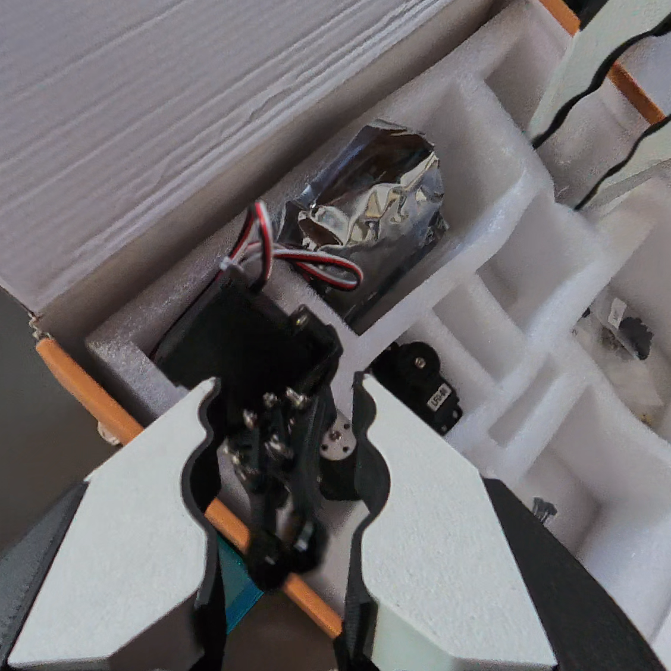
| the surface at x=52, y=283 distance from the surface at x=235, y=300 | 6.7 cm |
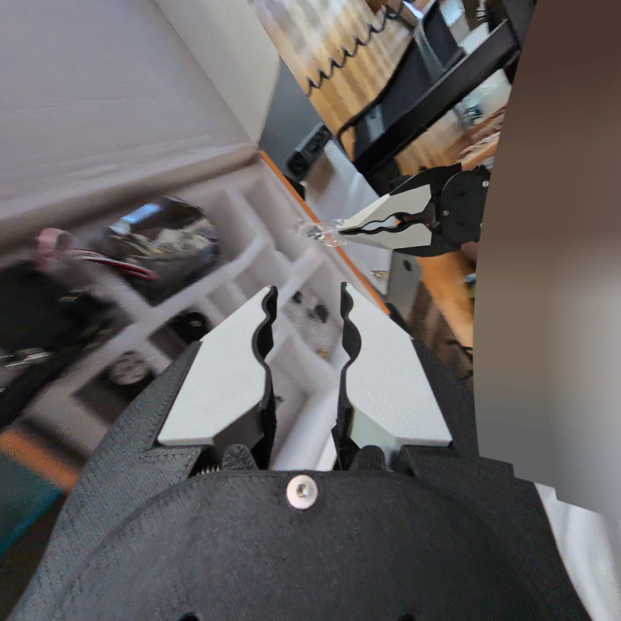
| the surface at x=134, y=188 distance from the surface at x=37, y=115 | 6.3 cm |
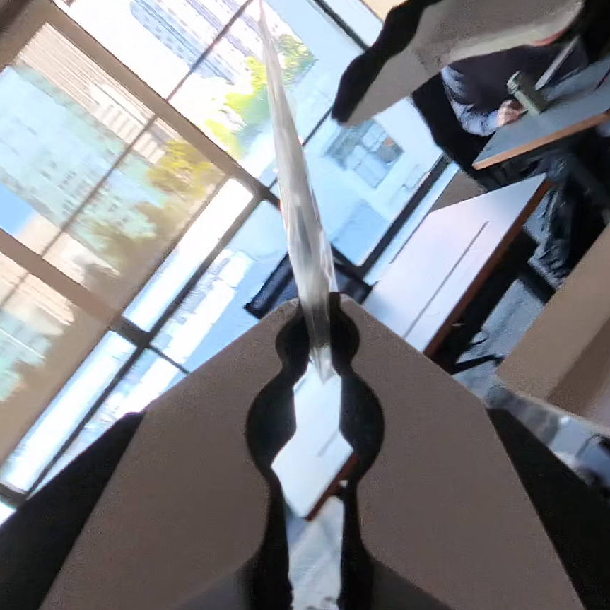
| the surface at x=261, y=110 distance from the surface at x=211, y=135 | 36.5 cm |
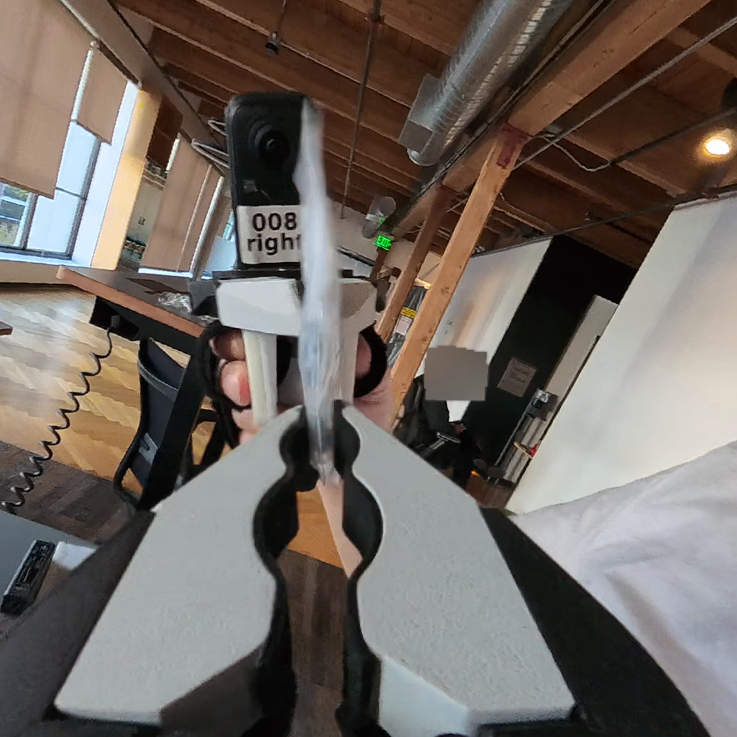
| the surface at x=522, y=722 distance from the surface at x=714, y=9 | 379.6 cm |
